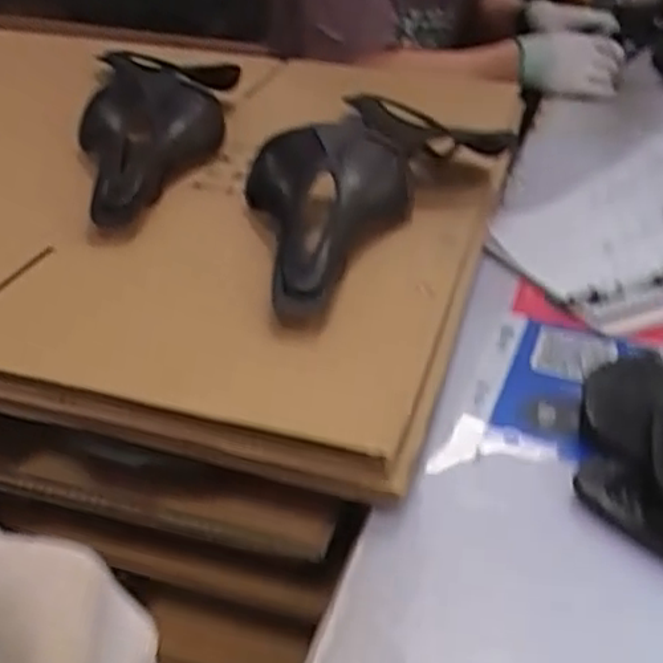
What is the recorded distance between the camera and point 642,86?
112.7 centimetres

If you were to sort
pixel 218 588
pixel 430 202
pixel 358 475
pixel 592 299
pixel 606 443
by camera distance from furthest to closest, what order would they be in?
pixel 430 202, pixel 592 299, pixel 218 588, pixel 606 443, pixel 358 475

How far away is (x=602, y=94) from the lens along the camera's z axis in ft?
3.768

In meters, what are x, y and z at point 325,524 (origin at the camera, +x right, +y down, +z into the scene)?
(-0.004, 0.113, 0.489)

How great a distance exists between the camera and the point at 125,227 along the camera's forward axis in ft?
2.086

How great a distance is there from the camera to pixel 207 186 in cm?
73.5

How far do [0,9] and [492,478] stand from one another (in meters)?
2.059

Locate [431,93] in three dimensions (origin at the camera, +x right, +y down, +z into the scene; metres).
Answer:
(0.132, -0.313, 1.087)

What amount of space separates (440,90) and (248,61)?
0.254 m

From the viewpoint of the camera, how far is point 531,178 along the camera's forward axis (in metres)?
0.908

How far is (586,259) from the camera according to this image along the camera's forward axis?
768 mm

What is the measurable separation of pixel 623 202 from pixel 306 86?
403 millimetres

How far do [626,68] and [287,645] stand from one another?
923 mm

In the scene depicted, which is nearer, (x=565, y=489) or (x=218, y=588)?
(x=565, y=489)

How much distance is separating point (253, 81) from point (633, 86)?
1.690 feet

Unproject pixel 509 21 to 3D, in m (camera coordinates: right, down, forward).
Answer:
(0.274, -0.476, 1.270)

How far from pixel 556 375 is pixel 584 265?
0.223 meters

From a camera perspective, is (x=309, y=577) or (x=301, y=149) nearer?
(x=309, y=577)

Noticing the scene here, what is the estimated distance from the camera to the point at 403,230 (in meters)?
0.678

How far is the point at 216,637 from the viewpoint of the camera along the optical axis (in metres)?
0.585

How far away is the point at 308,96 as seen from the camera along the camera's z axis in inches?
37.20

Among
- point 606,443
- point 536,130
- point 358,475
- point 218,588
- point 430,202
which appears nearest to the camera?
point 358,475

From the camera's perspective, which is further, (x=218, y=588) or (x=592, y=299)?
(x=592, y=299)
